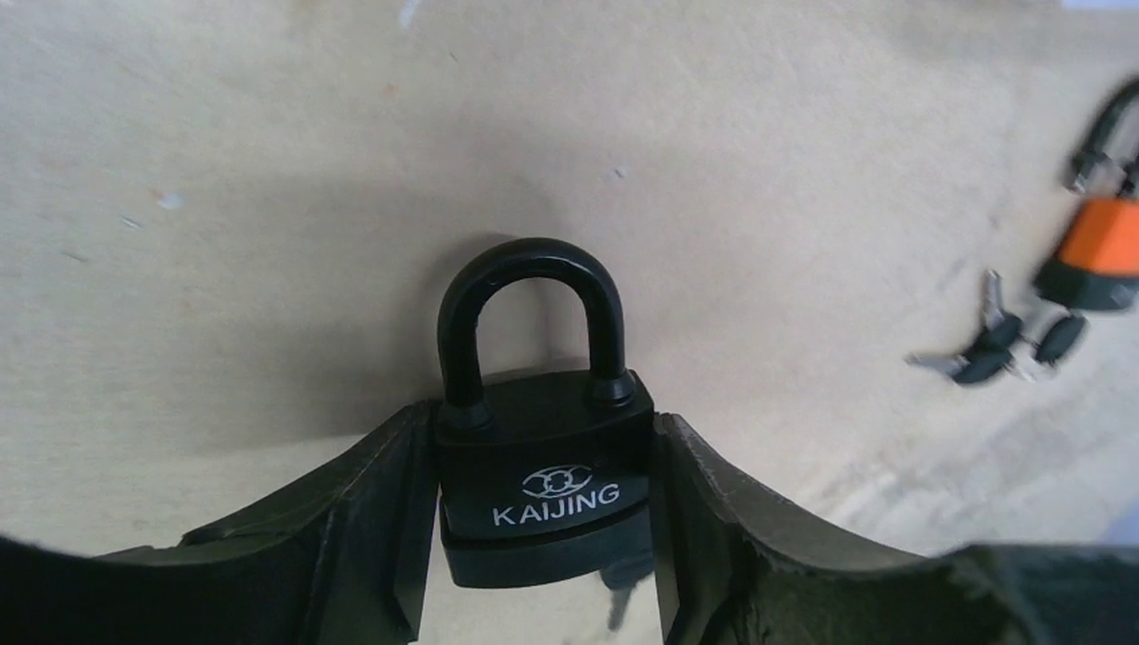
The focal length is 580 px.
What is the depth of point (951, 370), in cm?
24.4
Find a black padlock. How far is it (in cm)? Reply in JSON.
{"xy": [543, 437], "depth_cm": 12.9}
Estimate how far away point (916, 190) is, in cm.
18.1
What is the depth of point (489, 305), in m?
0.14
